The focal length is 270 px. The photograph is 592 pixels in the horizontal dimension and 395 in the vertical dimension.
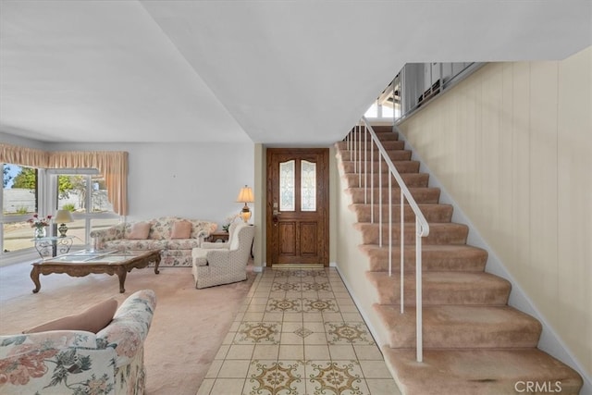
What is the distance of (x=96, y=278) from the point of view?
4.39 m

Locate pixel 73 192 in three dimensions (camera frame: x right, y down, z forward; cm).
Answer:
(-515, -11, 626)

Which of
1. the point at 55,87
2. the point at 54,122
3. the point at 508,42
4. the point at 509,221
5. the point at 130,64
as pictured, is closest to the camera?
the point at 508,42

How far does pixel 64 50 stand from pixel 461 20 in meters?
3.10

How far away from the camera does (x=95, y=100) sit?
361cm

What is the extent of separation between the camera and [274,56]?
1756 mm

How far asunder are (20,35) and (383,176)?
3785 mm

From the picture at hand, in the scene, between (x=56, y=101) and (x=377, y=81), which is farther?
(x=56, y=101)

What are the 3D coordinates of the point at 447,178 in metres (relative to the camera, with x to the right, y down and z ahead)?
(1.78, -0.23, 3.19)

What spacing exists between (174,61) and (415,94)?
330cm

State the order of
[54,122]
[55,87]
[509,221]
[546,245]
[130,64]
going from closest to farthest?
[546,245] → [509,221] → [130,64] → [55,87] → [54,122]

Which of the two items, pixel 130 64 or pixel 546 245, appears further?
pixel 130 64

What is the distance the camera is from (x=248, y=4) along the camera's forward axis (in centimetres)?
125

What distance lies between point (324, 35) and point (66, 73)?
2.92m

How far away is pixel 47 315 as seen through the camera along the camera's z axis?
3061 mm

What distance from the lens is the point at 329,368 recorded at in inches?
80.6

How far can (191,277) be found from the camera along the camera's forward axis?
4.45 metres

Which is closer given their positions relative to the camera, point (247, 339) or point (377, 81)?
point (377, 81)

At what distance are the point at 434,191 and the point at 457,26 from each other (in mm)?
2198

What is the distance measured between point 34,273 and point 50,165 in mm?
3467

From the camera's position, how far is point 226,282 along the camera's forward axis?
160 inches

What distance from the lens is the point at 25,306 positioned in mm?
3303

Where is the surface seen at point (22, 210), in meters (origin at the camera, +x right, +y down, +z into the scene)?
(-5.78, 0.27, 5.72)
